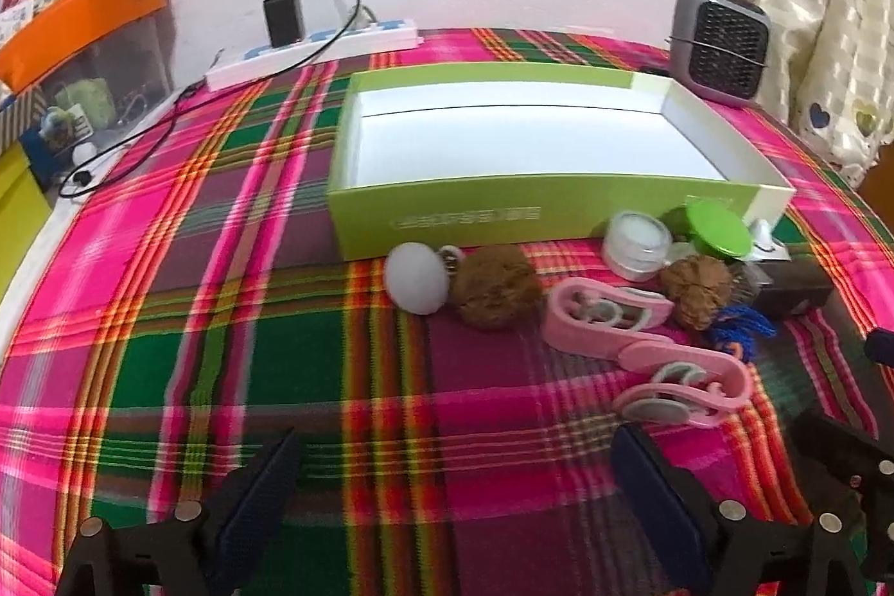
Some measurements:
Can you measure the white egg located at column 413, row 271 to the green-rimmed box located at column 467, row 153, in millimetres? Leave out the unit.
115
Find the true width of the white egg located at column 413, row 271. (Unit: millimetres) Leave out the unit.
22
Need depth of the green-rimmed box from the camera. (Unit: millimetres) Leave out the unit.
212
